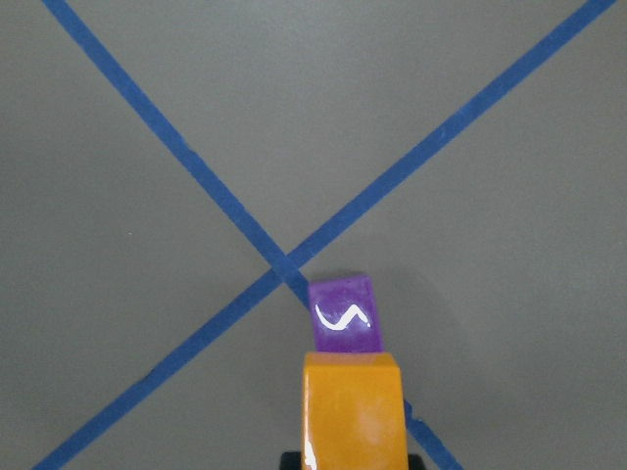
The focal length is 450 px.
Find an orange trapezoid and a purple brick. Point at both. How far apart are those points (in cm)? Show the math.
Orange trapezoid: at (352, 411), depth ≈ 15.1 cm
Purple brick: at (344, 312), depth ≈ 21.5 cm
Difference in the image plane ≈ 2.2 cm
Depth difference = 21.5 - 15.1 = 6.4 cm
Total distance = √(difference in the image plane² + depth difference²) = √(2.2² + 6.4²) = 6.8 cm
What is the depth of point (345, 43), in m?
0.240
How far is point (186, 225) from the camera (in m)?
0.244
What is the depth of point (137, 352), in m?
0.245
